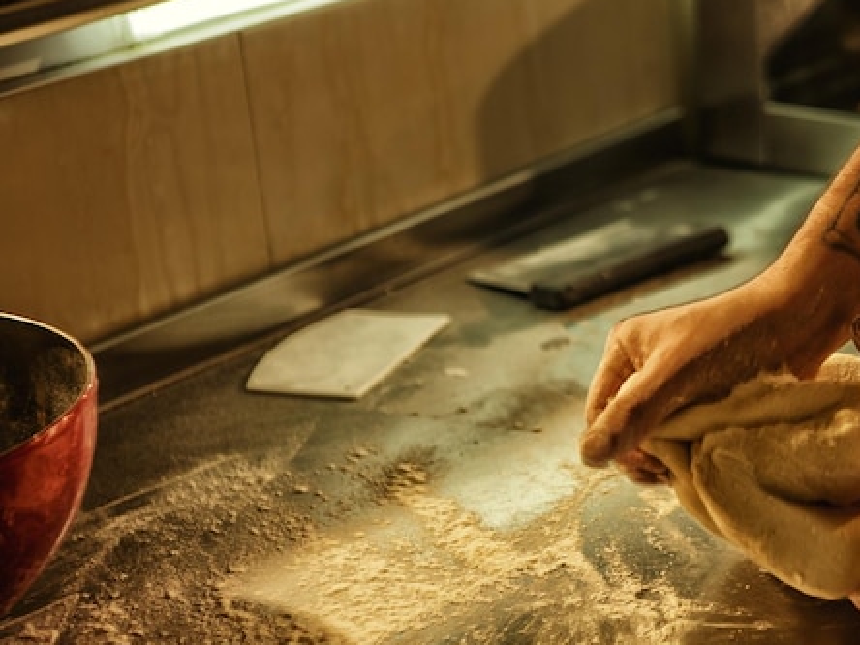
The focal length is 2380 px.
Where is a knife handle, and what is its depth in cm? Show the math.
Position in the image: (630, 266)
Endpoints: (531, 301), (725, 231)
Size in pixels = sqrt((725 - 531)**2 + (301 - 231)**2) = 206 px
Actual size ~ 14.9 cm
Distance from the camera = focal length * actual size / size in pixels = 2380 * 14.9 / 206 = 172.1 cm
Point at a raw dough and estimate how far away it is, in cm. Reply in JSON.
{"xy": [800, 471], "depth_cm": 124.0}
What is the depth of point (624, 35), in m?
1.958
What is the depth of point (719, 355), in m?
1.300
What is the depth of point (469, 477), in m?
1.439
